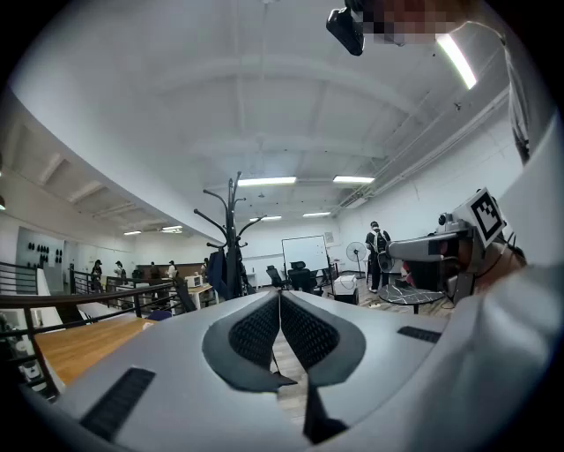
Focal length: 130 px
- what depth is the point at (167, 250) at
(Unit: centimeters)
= 445.7
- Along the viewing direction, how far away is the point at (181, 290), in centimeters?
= 166.2
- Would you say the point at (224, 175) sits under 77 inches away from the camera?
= No
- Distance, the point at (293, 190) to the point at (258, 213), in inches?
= 74.3
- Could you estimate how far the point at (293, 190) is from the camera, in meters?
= 4.323
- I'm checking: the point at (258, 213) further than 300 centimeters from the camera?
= Yes
